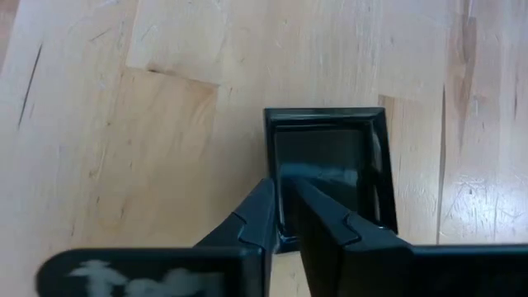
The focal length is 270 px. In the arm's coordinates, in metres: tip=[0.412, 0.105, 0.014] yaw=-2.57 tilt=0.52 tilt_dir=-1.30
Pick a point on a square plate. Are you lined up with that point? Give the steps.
Square plate: at (331, 161)
Where the gripper would land: (277, 190)
Offset right in the picture ≈ 0.024 m
Offset up in the picture ≈ 0.015 m
Picture right, in the arm's axes = (cos(yaw), sin(yaw)) = (cos(-2.57), sin(-2.57)) = (-0.841, -0.541)
Picture up, in the arm's axes = (-sin(yaw), cos(yaw)) = (0.541, -0.841)
Move = offset right × picture right + offset up × picture up = 0.024 × (-0.841, -0.541) + 0.015 × (0.541, -0.841) = (-0.012, -0.026) m
New position = tip + move = (0.412, 0.105) + (-0.012, -0.026) = (0.400, 0.079) m
Length of the move = √((-0.012)² + (-0.026)²) = 0.029 m
Lined up (within 0.02 m)? 0.029 ≥ 0.02, so no
